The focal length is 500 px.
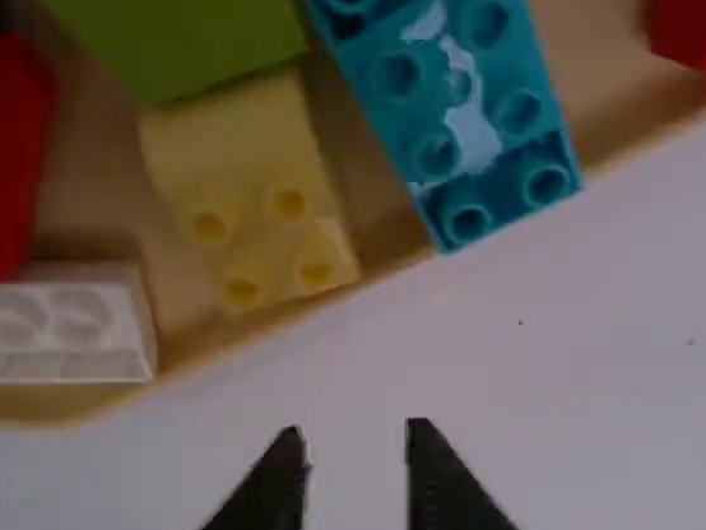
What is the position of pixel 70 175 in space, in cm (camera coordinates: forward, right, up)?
(11.1, -6.3, 2.0)

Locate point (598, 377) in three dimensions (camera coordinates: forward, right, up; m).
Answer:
(0.163, 0.081, -0.037)

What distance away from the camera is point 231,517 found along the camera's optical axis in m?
0.060

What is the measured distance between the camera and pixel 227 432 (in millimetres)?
167

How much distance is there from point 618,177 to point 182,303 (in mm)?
116

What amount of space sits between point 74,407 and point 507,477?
154mm

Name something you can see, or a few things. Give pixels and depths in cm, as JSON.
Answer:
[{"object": "turquoise block", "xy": [447, 97], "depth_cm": 8.8}, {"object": "pale yellow block", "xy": [251, 200], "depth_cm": 9.8}, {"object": "green block", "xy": [167, 22], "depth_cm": 7.7}]

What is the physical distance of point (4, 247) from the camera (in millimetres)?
101

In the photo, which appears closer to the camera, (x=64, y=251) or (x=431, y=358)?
(x=64, y=251)

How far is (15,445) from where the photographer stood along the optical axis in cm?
16.4

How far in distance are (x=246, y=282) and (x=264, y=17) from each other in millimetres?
53

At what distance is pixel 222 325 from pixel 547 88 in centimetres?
9.5

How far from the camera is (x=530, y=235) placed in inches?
5.16

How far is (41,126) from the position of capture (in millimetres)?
91

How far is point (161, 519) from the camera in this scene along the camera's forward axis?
193 millimetres

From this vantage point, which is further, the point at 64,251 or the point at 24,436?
the point at 24,436

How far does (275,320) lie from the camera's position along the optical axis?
12.5 cm

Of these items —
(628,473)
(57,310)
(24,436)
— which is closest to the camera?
(57,310)
